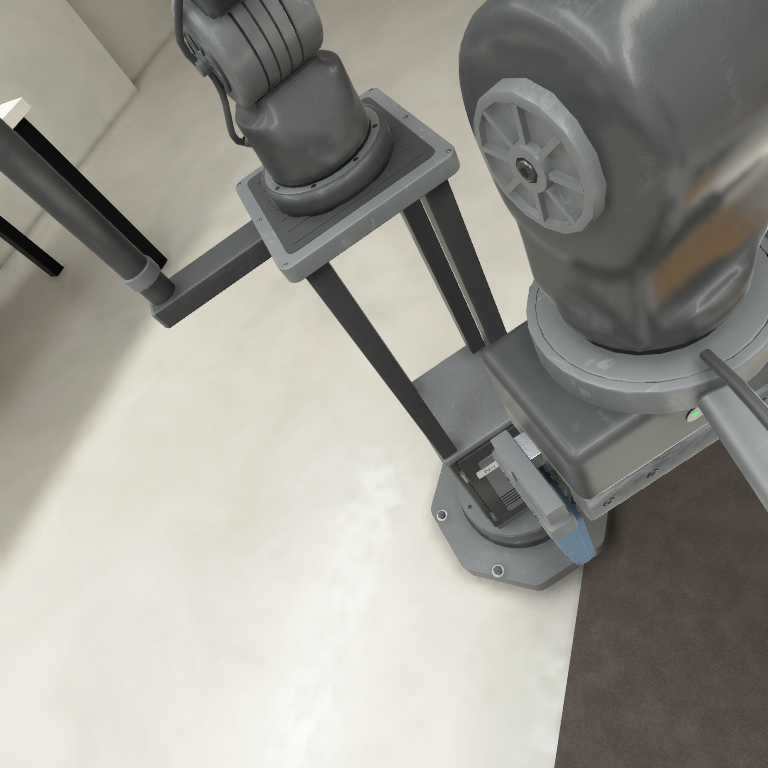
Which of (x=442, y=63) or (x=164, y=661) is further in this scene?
(x=442, y=63)

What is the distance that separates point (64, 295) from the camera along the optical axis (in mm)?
2659

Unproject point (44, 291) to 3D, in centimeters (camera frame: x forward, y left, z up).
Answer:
(276.9, 169.6, 46.2)

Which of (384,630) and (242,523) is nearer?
(384,630)

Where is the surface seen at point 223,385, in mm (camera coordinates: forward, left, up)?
(1849, 535, -5)

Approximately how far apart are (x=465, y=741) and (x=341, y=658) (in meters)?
0.309

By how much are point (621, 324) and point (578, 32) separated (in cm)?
7.1

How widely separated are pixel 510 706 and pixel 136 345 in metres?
1.830

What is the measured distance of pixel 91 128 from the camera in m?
3.557

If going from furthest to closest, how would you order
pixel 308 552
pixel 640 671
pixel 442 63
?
pixel 442 63
pixel 308 552
pixel 640 671

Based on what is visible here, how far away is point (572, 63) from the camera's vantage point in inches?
3.47

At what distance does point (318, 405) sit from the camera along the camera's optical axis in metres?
1.631

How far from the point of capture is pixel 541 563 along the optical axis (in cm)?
110.7

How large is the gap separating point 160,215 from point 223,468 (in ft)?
5.297

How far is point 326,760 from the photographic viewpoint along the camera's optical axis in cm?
111.8

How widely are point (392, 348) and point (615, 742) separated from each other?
1059mm

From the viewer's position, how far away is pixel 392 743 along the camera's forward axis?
3.565 feet

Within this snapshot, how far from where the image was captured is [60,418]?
2.130 meters

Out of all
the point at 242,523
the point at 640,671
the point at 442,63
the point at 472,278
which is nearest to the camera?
the point at 472,278

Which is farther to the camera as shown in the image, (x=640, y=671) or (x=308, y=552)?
(x=308, y=552)

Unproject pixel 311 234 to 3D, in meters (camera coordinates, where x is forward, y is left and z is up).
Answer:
(0.503, 0.066, 0.136)

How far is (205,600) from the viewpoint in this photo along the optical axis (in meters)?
1.434

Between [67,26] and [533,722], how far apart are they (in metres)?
4.286
